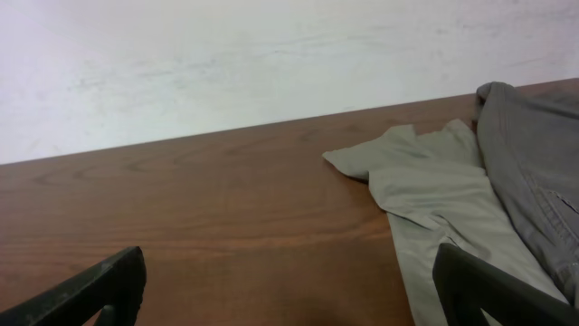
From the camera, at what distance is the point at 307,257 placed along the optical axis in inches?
12.01

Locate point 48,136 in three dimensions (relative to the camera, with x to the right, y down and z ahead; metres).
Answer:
(-0.530, -0.057, 0.646)

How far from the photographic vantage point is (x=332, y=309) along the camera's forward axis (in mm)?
254

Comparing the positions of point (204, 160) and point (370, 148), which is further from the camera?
point (204, 160)

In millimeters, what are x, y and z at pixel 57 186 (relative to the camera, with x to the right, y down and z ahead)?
(-422, 45, 535)

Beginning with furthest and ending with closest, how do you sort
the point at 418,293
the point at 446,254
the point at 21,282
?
the point at 21,282 → the point at 418,293 → the point at 446,254

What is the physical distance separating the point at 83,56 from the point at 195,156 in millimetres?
293

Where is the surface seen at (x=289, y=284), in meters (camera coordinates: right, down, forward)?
(0.003, 0.118, 0.281)

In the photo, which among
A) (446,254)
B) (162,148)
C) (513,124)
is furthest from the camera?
(162,148)

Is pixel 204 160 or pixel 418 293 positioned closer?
pixel 418 293

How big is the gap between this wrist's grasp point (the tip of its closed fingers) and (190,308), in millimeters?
228

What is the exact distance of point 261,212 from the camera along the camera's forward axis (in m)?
0.378

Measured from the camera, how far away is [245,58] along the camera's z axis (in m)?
0.553

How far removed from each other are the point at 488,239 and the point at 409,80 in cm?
36.2

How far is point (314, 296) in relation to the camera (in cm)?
26.6

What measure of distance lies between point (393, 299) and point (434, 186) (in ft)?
0.484

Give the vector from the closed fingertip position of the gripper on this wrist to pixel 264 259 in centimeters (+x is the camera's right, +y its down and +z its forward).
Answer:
(-2.4, 6.9, 21.8)

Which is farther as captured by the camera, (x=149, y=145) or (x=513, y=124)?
(x=149, y=145)

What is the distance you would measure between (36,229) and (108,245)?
0.151m

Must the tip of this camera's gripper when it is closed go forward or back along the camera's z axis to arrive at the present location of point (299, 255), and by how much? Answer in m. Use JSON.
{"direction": "forward", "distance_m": 0.214}

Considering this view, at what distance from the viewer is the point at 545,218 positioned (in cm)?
26.3

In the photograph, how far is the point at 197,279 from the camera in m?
0.303

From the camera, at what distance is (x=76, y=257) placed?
1.184 feet

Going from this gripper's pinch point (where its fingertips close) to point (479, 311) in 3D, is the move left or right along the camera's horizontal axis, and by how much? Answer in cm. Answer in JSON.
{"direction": "right", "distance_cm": 5.4}

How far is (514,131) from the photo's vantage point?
401 millimetres

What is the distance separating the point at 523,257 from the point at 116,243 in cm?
44.2

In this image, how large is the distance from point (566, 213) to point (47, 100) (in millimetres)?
843
